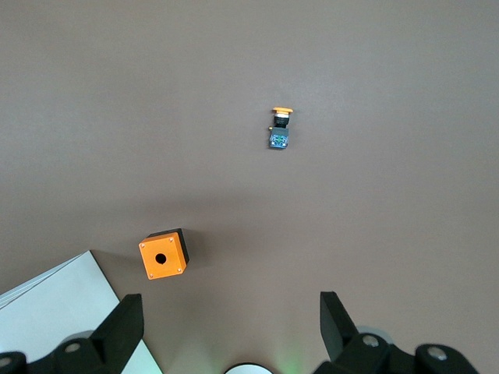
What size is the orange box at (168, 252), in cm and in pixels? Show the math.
True size ≈ 8.6 cm
Edge pixels: (142, 260), (185, 248)
Size in pixels = sqrt((185 - 142)^2 + (260 - 248)^2) = 45 px
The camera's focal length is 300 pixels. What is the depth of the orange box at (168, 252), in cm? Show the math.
Distance from the camera = focal length * true size / size in pixels = 300 * 8.6 / 45 = 57.3 cm
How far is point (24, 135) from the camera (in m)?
0.623
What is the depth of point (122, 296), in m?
0.676
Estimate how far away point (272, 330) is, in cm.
68.3
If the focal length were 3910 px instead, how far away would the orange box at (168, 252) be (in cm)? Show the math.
Distance from the camera = focal length * true size / size in pixels = 3910 * 8.6 / 45 = 747.2 cm
